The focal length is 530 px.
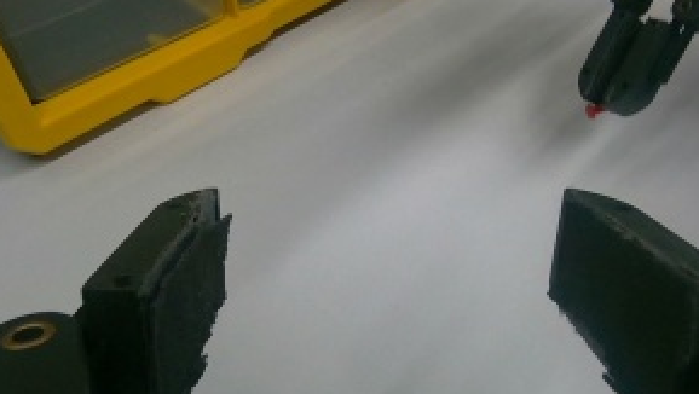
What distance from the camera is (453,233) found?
235mm

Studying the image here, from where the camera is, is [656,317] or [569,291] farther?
[569,291]

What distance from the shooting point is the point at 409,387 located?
188 mm

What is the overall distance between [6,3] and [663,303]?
243mm

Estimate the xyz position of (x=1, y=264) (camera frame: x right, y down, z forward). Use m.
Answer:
(-0.146, 0.028, 0.217)

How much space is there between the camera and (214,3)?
291mm

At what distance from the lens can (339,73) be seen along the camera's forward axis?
31.0 centimetres

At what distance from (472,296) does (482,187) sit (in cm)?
6.1

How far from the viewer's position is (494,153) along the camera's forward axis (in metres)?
0.269

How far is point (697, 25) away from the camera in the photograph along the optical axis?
213mm

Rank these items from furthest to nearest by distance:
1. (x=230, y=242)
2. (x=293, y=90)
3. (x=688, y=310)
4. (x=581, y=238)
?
(x=293, y=90) > (x=230, y=242) > (x=581, y=238) > (x=688, y=310)

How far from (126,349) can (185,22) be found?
0.252 meters

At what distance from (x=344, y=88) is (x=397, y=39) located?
6.1cm

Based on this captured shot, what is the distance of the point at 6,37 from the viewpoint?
21.5 cm

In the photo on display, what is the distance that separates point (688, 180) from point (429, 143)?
129 mm

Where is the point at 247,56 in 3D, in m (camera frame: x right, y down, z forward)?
(-0.062, -0.086, 0.319)

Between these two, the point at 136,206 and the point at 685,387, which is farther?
the point at 136,206

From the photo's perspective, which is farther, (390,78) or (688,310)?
(390,78)

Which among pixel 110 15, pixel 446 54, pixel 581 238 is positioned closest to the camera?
pixel 581 238

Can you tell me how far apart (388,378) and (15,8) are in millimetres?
209

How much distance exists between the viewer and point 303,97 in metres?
0.294

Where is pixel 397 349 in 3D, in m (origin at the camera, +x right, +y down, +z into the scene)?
(0.018, 0.057, 0.198)

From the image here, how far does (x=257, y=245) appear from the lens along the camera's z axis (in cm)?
22.7
